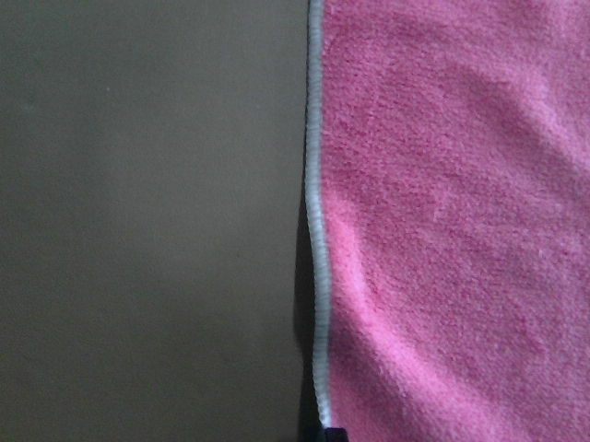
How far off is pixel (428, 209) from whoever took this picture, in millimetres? 175 mm
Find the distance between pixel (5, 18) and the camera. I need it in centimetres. 16.6 cm
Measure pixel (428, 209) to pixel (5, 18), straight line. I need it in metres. 0.183 m
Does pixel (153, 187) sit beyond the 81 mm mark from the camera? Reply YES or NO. YES
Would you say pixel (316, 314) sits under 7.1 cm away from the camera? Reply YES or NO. NO
